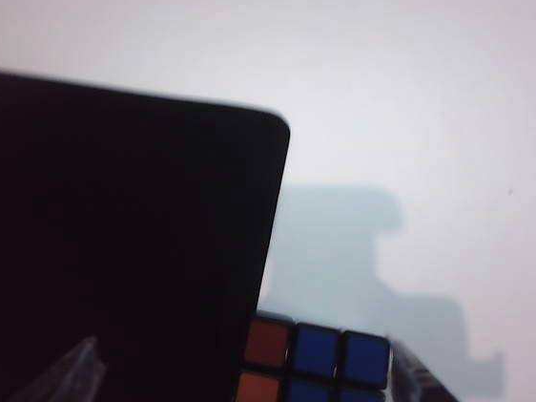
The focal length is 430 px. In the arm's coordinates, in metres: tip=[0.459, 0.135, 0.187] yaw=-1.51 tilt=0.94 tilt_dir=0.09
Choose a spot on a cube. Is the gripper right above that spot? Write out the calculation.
Cube: pixel (314, 359)
Going straight down, the gripper lands at: (270, 345)
Gap right in the image ≈ 0.018 m
Gap up in the image ≈ -0.004 m
Image right, in the arm's axes = (cos(yaw), sin(yaw)) = (cos(-1.51), sin(-1.51)) = (0.061, -0.998)
Image up, in the arm's axes = (-sin(yaw), cos(yaw)) = (0.998, 0.061)
Move = gap right · image right + gap up · image up = 0.018 · (0.061, -0.998) + (-0.004) · (0.998, 0.061) = (-0.003, -0.018) m
Target = tip + move = (0.459, 0.135) + (-0.003, -0.018) = (0.456, 0.117) m
Length of the move = √((-0.003)² + (-0.018)²) = 0.018 m
Lined up (within 0.02 m)? 0.018 < 0.02, so yes
